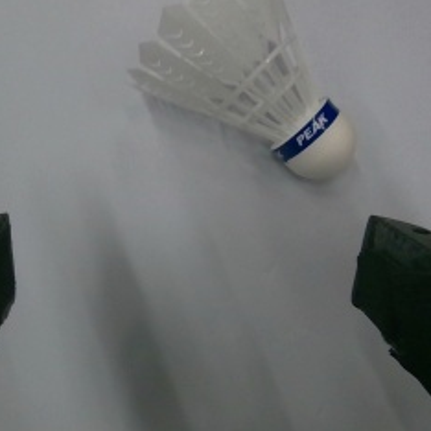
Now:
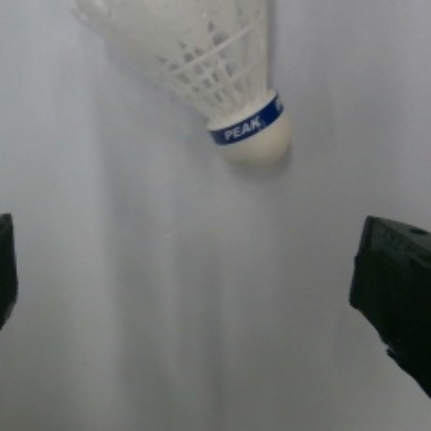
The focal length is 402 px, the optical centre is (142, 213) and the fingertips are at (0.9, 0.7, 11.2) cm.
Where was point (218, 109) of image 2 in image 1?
[275, 130]
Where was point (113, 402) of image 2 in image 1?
out of view
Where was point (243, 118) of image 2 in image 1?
[304, 125]
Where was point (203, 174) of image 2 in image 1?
[272, 194]
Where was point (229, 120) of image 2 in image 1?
[290, 134]
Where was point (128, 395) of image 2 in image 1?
out of view
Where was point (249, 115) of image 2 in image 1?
[309, 119]
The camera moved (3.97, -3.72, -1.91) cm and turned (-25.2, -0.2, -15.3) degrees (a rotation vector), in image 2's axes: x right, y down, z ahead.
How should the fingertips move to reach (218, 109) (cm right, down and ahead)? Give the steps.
Match in image 1: (275, 130)
Lens distortion: small
Without the rotation = (275, 130) rotated by (25.2, 0.2, 15.3) degrees = (350, -35)
Shift in y = -35 − 109 = -144 px
Pixels from centre = -35 − 213 = -248 px
Depth = (focal length × move down − pixels from centre × move ahead) ÷ shift = (402 × (-3.72) − (-248) × (-1.91)) ÷ (-144) = (-1495.44 − 473.68) ÷ (-144) = -1969.12 ÷ (-144) = 13.7 cm
Right of the camera = (x − centre x) × depth ÷ focal length = (218 − 142) × 13.7 ÷ 402 = 2.6 cm
Down from the camera = (y − centre y) × depth ÷ focal length = (109 − 213) × 13.7 ÷ 402 = -3.5 cm
Offset = (right, down, depth) − fingertips = (2.6, -3.5, 13.7) − (0.9, 0.7, 11.2) = (1.7, -4.2, 2.5) cm
Between the fingers? no
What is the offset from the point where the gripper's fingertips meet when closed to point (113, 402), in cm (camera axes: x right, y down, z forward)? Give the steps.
Match in image 1: out of view, so can't triangulate
Estimated depth ≈ 17.7 cm
Right of the camera = (x − centre x) × depth ÷ focal length = (113 − 142) × 17.7 ÷ 402 = -1.3 cm
Down from the camera = (y − centre y) × depth ÷ focal length = (402 − 213) × 17.7 ÷ 402 = 8.3 cm
Offset = (right, down, depth) − fingertips = (-1.3, 8.3, 17.7) − (0.9, 0.7, 11.2) = (-2.2, 7.6, 6.5) cm
Between the fingers? no
